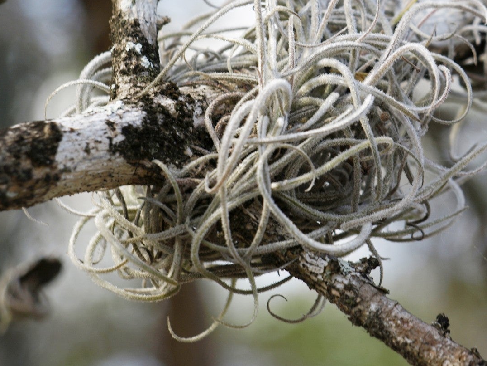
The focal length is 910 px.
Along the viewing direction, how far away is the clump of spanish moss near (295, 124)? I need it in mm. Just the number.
190

